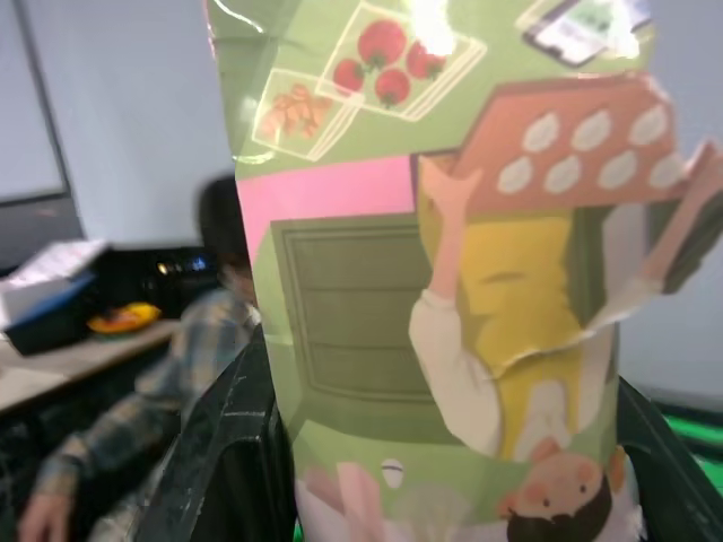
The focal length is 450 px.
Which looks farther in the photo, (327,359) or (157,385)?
(157,385)

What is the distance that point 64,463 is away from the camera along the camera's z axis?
776 mm

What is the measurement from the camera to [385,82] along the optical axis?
55 mm

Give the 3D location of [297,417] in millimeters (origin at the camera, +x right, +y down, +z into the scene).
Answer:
(-9, 21, 64)

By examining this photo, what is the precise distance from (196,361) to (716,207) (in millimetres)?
938

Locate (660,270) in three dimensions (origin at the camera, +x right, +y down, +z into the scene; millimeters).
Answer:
(39, 0, 57)

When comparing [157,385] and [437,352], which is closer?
[437,352]

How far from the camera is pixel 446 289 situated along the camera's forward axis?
57mm

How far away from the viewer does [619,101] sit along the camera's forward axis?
51mm

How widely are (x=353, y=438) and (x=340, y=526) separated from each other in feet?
0.05

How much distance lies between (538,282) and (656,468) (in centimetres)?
3.4

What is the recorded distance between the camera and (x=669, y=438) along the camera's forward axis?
67mm

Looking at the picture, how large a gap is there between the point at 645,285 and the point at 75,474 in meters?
0.97

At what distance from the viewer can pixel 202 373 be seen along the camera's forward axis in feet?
2.89

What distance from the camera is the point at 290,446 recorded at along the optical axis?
6.5cm

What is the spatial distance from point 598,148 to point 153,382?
1.05m

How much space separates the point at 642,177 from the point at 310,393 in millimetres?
51

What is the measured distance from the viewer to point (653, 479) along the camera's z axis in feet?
0.21

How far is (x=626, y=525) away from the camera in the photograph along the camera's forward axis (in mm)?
64

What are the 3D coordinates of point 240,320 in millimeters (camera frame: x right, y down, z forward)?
(-235, 92, 865)

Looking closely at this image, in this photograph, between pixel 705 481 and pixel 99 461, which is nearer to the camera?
pixel 705 481
